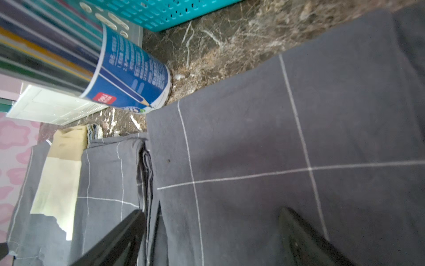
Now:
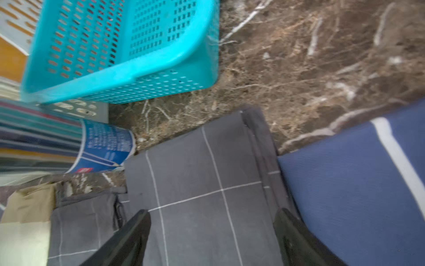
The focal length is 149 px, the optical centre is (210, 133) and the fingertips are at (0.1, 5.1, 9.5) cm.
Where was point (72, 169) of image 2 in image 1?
[89, 90]
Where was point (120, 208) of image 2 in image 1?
[146, 157]
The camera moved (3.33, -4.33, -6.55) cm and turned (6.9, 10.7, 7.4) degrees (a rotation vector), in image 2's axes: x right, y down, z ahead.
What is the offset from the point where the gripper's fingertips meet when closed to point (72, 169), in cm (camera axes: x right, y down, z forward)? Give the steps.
Same point in image 1: (89, 90)
Lens distortion: small, but non-square pixels can throw off triangulation
Depth ≈ 17.1 cm
Right of the camera ≈ -15.9 cm
Down from the camera ≈ 3.9 cm
Offset = (right, down, depth) − fingertips = (-15.9, 3.9, 17.1) − (0.1, 5.1, 9.5) = (-16.0, -1.2, 7.6) cm
Between the fingers? no
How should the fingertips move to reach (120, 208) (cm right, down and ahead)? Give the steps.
Same point in image 1: (146, 157)
Lens distortion: small, but non-square pixels can throw off triangulation
Depth ≈ 20.6 cm
Right of the camera ≈ -12.5 cm
Down from the camera ≈ 9.6 cm
Offset = (right, down, depth) − fingertips = (-12.5, 9.6, 20.6) − (0.1, 5.1, 9.5) = (-12.6, 4.5, 11.1) cm
Between the fingers? no
